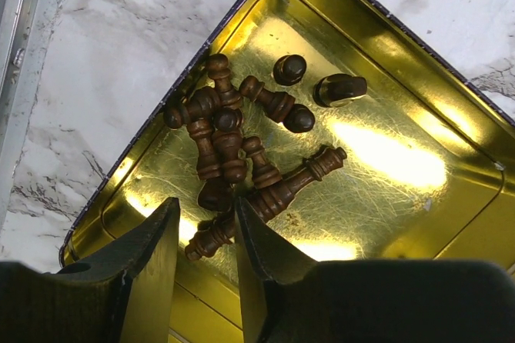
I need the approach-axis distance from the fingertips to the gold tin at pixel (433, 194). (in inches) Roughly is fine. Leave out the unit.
1
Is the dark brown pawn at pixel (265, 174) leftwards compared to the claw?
no
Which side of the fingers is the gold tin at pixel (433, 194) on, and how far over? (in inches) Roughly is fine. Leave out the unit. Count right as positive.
+5
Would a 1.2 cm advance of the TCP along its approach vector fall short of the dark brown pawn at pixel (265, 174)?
yes
